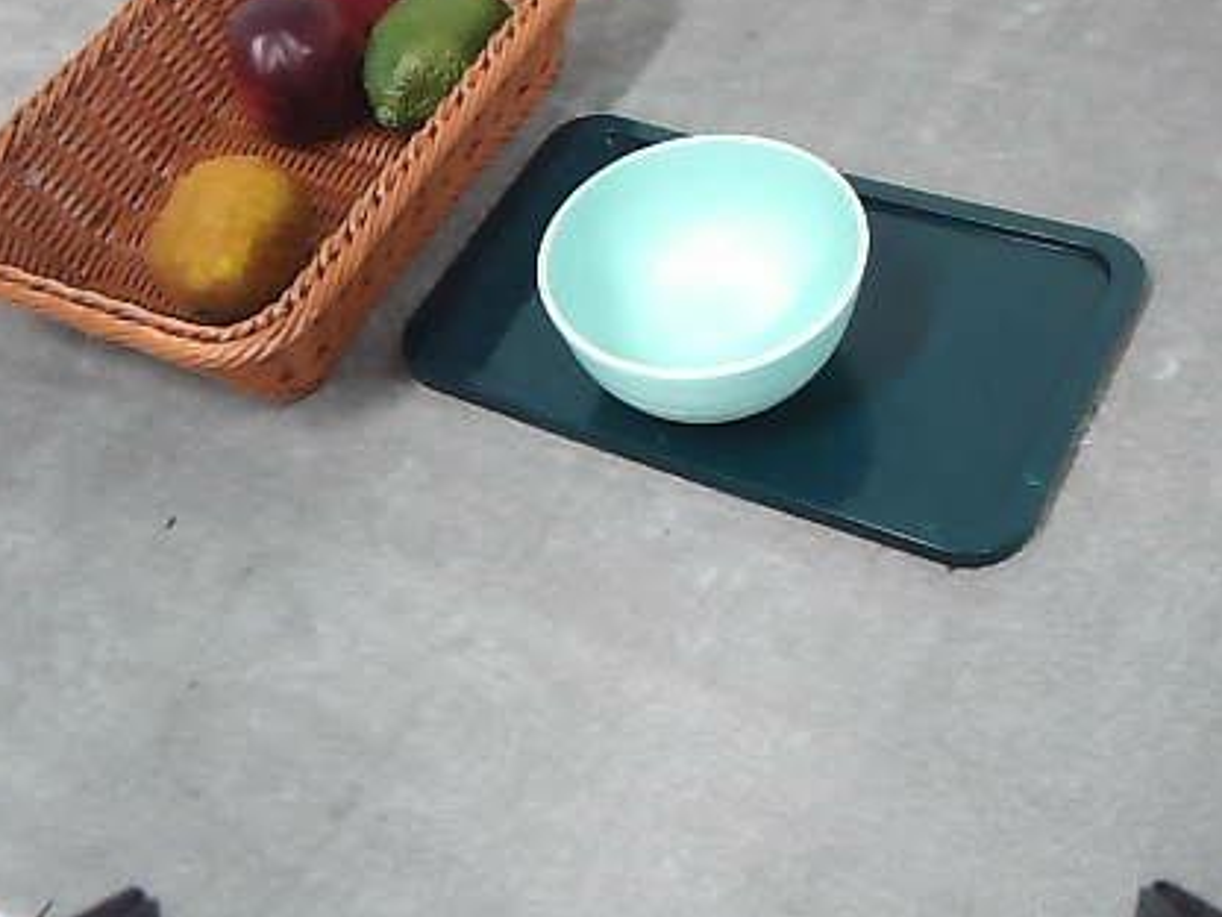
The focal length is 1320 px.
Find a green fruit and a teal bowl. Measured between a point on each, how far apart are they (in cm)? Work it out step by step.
Green fruit: at (424, 42), depth ≈ 56.2 cm
Teal bowl: at (703, 263), depth ≈ 52.7 cm
Offset in the image plane ≈ 15.5 cm
Depth offset = 56.2 − 52.7 = 3.5 cm
Straight-line distance = √(offset in the image plane² + depth offset²) = √(15.5² + 3.5²) = 15.9 cm
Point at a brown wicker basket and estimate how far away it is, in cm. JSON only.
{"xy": [45, 216], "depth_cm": 57.7}
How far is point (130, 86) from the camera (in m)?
0.597
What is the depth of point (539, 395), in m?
0.526
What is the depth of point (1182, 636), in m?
0.437
